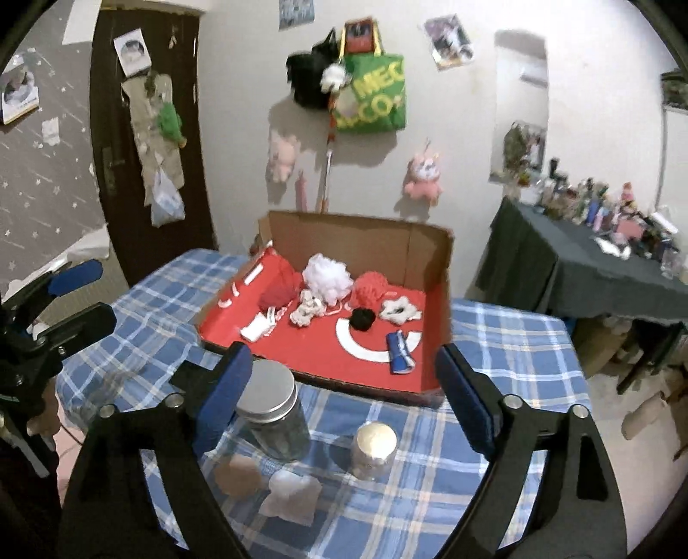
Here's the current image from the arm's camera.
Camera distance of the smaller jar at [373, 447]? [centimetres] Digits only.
19.2
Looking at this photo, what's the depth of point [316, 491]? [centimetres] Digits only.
20.6
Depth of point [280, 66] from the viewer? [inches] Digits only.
43.0
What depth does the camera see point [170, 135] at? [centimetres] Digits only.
111.9
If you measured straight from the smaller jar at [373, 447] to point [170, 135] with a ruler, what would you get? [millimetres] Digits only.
1655
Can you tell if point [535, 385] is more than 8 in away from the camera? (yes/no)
yes
